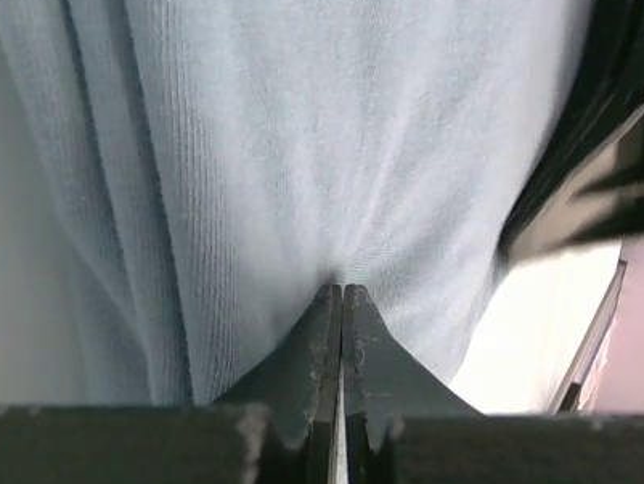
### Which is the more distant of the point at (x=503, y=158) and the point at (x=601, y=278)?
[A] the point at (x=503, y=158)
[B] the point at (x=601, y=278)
[B]

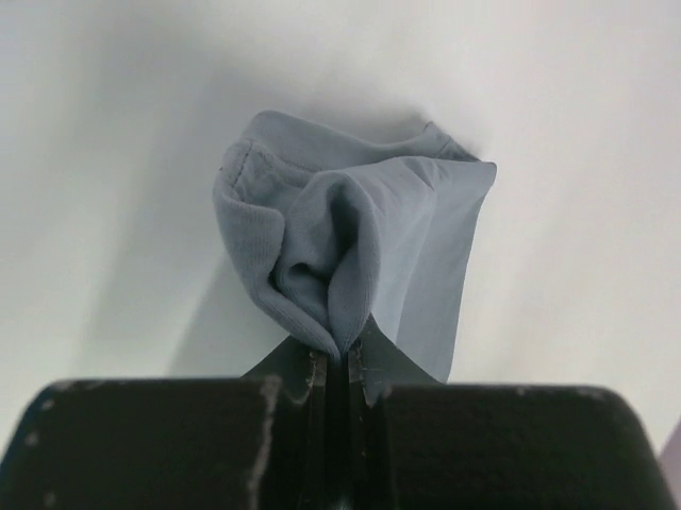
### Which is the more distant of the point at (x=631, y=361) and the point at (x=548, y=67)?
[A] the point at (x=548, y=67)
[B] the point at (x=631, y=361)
[B]

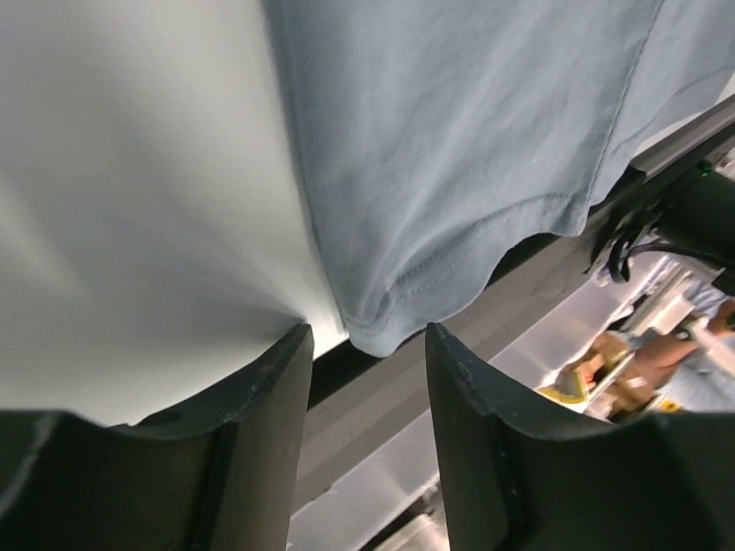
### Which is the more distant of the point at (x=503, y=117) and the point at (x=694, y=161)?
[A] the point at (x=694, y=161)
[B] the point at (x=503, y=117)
[A]

